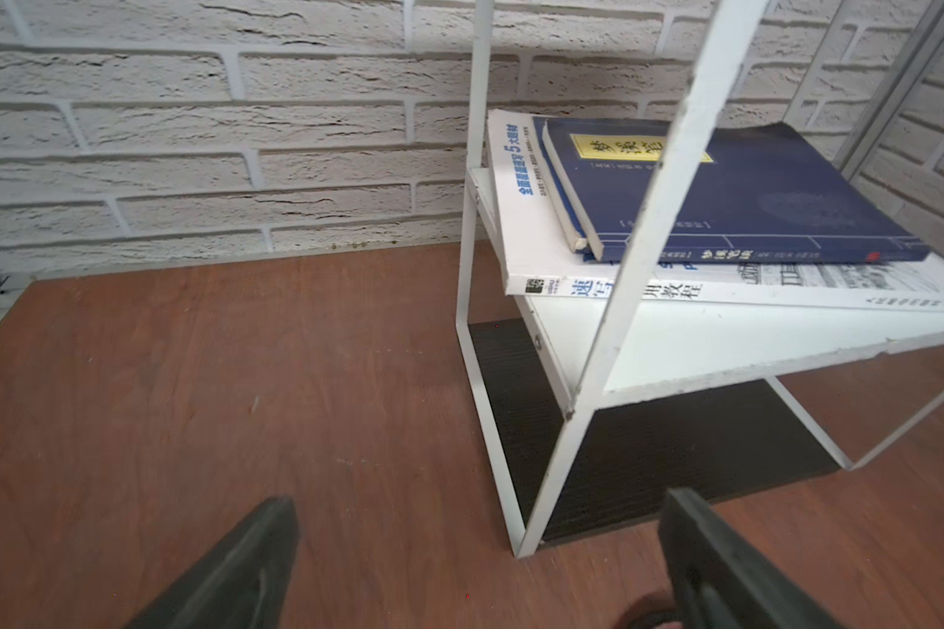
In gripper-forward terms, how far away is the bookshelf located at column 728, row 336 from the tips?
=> Around 10.1 cm.
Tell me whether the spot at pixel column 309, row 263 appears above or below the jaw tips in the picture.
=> Above.
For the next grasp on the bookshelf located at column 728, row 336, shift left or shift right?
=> Right.
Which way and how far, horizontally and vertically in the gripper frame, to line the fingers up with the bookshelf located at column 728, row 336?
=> Right 11.9 cm, down 2.7 cm.
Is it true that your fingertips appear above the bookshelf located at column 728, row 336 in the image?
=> No.
